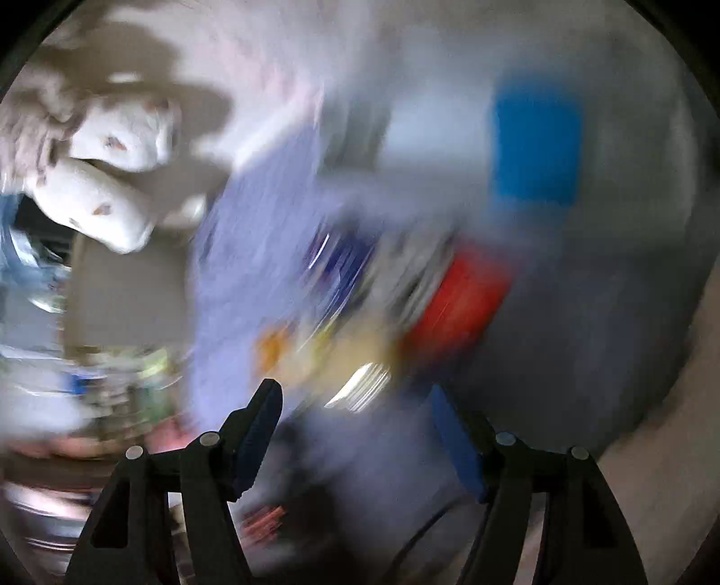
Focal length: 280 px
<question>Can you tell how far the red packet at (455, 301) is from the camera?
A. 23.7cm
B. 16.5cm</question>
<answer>A</answer>
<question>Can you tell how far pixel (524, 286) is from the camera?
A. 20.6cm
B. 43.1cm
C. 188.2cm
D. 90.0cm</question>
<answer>A</answer>
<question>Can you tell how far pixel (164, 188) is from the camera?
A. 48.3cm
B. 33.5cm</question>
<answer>A</answer>
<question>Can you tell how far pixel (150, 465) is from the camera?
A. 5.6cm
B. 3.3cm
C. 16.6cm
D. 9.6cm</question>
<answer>A</answer>
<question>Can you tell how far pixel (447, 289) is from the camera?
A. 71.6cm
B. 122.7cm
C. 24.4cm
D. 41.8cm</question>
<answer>C</answer>
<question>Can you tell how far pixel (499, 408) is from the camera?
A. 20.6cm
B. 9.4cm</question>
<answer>A</answer>
